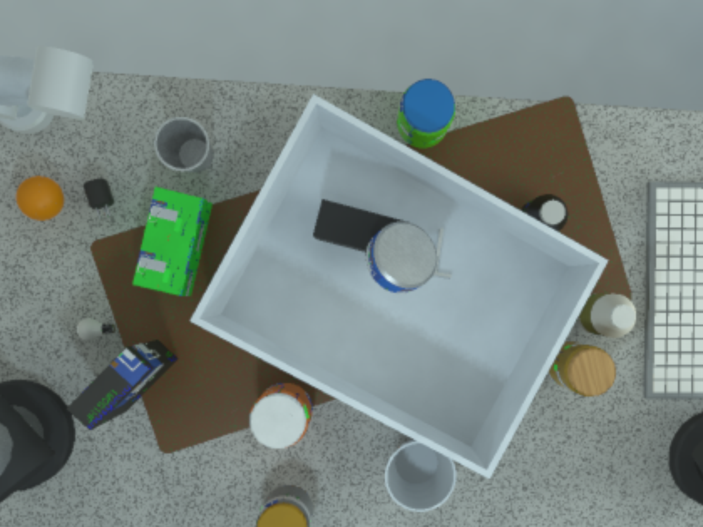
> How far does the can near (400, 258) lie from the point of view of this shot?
115 cm.
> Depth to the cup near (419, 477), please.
127 cm.
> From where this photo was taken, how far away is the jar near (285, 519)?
117 cm.
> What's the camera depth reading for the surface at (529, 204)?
122 cm.
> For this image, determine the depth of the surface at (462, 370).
128 cm.
